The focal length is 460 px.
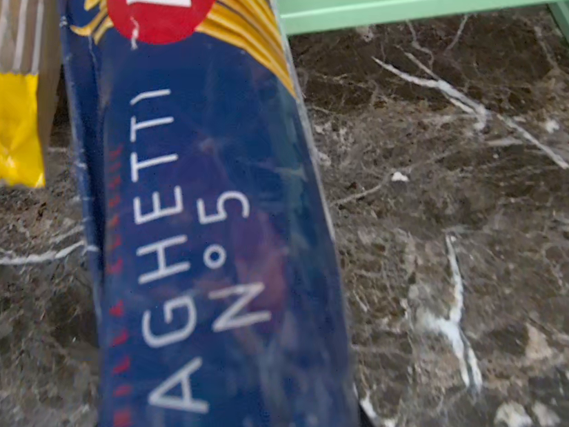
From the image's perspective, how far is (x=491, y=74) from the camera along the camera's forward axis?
0.317 m

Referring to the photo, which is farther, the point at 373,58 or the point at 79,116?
the point at 373,58

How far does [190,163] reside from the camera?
0.247ft

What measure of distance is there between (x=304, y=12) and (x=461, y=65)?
0.603ft

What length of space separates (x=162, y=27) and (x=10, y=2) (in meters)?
0.087

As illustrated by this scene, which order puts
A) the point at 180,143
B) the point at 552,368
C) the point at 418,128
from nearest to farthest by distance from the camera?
the point at 180,143
the point at 552,368
the point at 418,128

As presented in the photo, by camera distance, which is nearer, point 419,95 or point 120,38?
point 120,38

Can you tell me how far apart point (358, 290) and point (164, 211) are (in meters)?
0.206

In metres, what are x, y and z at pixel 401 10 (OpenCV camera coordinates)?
(0.045, -0.075, 0.180)

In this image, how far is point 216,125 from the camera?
0.079 meters

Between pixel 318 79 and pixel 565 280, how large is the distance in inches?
6.91

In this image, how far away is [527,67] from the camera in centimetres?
31.9

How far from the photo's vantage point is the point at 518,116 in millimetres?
306

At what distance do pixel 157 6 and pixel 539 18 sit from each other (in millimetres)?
332

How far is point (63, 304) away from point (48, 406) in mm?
48

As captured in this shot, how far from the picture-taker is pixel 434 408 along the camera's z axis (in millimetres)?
247

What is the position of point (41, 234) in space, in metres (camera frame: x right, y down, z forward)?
(-0.149, 0.012, 0.275)

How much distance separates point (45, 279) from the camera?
26.5cm

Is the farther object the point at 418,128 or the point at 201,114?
the point at 418,128

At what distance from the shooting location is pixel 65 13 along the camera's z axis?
9.8 centimetres

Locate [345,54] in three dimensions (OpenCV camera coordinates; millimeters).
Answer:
(42, -106, 323)

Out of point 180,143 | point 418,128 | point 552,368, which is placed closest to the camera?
point 180,143

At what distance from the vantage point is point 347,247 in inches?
10.80
